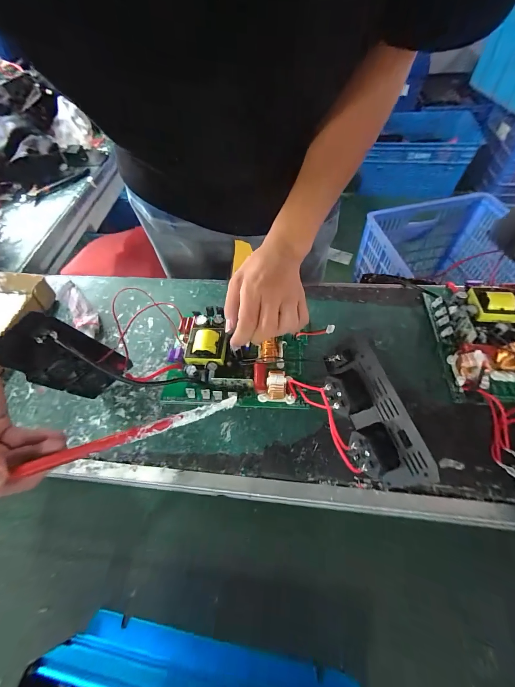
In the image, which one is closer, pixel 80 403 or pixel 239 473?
pixel 239 473

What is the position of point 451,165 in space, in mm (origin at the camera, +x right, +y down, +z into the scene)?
(1038, -954, 1518)

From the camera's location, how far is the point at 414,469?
0.802 feet

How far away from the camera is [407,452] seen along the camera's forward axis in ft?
0.821

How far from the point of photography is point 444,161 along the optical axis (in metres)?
1.542

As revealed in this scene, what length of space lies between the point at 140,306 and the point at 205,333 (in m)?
0.143

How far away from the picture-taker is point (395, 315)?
37.9 cm

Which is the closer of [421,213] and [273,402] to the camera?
[273,402]

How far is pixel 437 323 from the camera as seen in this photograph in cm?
35.4

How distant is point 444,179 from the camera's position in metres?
1.540

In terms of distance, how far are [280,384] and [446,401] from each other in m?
0.180

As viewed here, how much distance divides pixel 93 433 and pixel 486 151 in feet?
7.247

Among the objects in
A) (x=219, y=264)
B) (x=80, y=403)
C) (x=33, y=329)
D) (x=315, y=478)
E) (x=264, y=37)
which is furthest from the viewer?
(x=219, y=264)

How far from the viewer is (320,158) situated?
0.311 meters

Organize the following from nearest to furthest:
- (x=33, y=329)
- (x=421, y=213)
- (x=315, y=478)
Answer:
(x=33, y=329), (x=315, y=478), (x=421, y=213)

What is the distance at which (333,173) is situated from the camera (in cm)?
31.2

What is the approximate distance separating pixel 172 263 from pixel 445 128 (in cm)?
194.2

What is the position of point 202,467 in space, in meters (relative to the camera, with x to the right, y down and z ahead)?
(-0.056, 0.126, 0.289)

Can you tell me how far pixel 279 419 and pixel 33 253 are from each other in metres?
0.526

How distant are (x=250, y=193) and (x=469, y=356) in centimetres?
42.5

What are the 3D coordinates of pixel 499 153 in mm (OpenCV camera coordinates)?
(1256, -982, 1469)

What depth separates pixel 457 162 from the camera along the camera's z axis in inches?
58.96
